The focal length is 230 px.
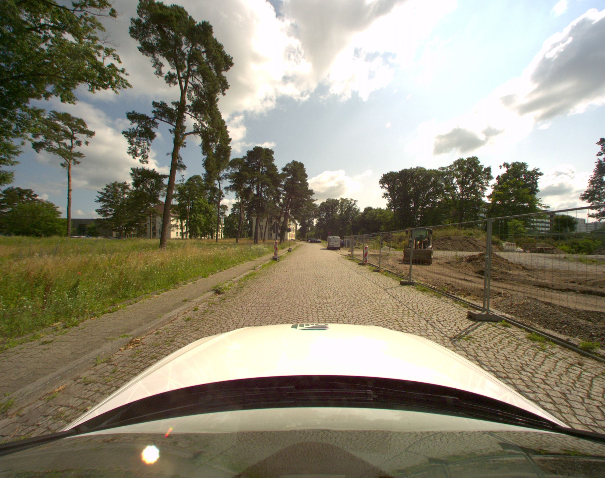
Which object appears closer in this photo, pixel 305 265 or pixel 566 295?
pixel 566 295

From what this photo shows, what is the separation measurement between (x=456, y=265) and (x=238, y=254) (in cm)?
1308

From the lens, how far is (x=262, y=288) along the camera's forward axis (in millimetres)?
6910

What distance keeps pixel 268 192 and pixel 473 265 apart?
33.1 meters

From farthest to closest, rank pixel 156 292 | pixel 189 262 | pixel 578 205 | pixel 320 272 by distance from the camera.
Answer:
pixel 320 272 > pixel 189 262 > pixel 156 292 > pixel 578 205

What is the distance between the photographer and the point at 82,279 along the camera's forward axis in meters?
5.89

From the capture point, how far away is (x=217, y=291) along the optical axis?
6.80m

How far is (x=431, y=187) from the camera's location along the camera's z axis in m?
75.3

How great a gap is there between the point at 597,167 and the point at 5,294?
71.7 m

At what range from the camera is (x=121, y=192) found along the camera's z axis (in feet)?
256

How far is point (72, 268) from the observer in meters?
6.45

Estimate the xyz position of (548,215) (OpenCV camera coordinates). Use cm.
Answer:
(5093, -465, 4776)

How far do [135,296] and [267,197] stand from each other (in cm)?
3754

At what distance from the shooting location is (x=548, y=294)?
7.79 m

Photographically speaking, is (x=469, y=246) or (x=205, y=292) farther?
(x=469, y=246)

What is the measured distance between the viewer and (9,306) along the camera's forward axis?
3569 millimetres

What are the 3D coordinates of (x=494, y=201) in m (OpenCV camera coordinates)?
(45.30, -8.53, 54.67)

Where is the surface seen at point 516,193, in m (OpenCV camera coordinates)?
(48.49, -10.15, 52.33)

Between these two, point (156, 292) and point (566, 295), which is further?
point (566, 295)

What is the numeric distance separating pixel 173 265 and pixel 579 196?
234ft

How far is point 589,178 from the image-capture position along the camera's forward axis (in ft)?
143

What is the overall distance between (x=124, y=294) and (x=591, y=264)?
28.7 m

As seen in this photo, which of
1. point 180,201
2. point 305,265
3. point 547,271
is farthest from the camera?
point 180,201
